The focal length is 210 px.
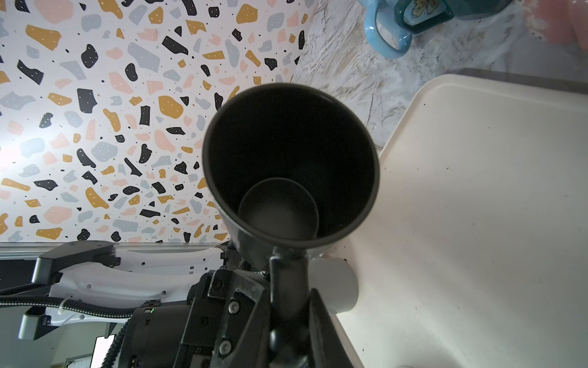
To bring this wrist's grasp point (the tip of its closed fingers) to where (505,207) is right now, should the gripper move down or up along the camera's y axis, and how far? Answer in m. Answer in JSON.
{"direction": "up", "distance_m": 0.027}

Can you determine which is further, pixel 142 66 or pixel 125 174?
pixel 125 174

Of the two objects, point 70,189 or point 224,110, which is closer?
point 224,110

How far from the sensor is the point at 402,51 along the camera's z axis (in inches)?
11.42

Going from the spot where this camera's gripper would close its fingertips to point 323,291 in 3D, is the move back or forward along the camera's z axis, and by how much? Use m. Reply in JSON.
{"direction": "forward", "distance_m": 0.206}

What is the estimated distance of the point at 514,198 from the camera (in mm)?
201

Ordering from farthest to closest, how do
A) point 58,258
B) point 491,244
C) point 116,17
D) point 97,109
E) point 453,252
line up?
point 97,109 > point 116,17 > point 58,258 > point 453,252 > point 491,244

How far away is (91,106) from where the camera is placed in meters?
0.54

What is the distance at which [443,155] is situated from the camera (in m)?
0.26

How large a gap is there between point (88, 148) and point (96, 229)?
26.0 cm

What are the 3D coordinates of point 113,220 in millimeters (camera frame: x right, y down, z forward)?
(-576, 116, 676)

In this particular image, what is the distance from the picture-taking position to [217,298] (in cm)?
15.6

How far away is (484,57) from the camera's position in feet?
0.78

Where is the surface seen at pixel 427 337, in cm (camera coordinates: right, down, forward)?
(16.3, 17.1, 24.3)

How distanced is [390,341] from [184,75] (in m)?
0.71

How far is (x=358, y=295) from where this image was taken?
1.075 feet

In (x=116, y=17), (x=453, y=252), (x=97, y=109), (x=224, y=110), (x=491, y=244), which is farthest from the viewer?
(x=97, y=109)

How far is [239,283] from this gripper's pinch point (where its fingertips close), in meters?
0.07

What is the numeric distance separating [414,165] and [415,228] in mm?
80

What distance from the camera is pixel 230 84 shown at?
63.3 centimetres

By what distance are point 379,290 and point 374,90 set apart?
30.5 cm

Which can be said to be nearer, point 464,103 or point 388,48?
point 464,103

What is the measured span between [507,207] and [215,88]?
67.1cm

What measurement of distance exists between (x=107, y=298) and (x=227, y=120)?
1.055 feet

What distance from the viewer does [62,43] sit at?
0.47 meters

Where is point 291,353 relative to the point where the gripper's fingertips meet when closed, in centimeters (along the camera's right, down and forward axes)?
(0.2, -0.2, -3.2)

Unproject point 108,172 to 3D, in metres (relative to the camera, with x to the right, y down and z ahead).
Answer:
(-0.538, -0.027, 0.613)
